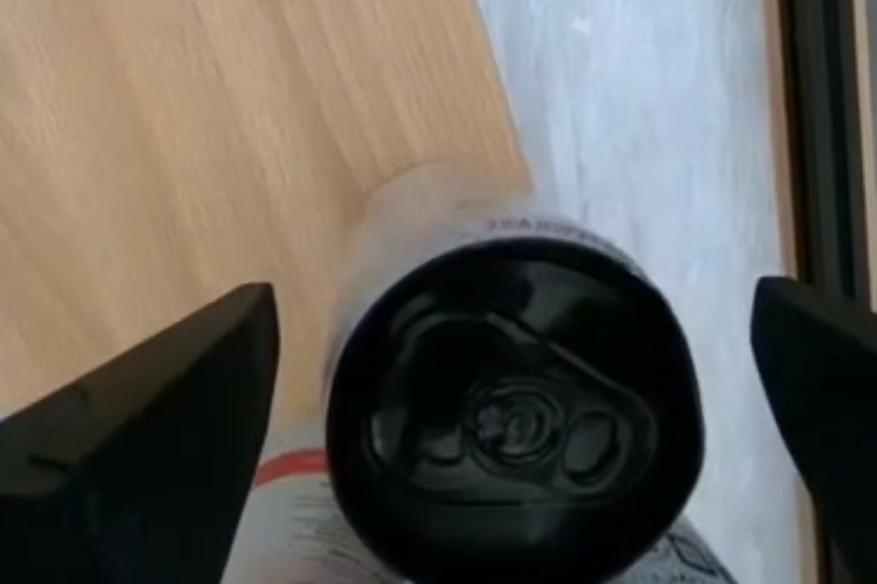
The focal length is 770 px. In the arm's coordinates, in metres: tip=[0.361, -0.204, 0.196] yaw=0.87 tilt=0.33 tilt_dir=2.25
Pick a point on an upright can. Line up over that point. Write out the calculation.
Upright can: pixel (514, 412)
Going straight down, the gripper lands at: (511, 329)
Gap right in the image: about -0.001 m
Gap up in the image: about -0.010 m
Image right, in the arm's axes = (cos(yaw), sin(yaw)) = (cos(0.87), sin(0.87)) = (0.645, 0.764)
Image up, in the arm's axes = (-sin(yaw), cos(yaw)) = (-0.764, 0.645)
Move = gap right * image right + gap up * image up = -0.001 * (0.645, 0.764) + (-0.010) * (-0.764, 0.645) = (0.007, -0.007) m
New position = tip + move = (0.361, -0.204) + (0.007, -0.007) = (0.368, -0.211) m
Distance to move = sqrt(0.007^2 + (-0.007)^2) = 0.010 m
Lined up before the move (within 0.02 m)? 0.010 < 0.02, so yes
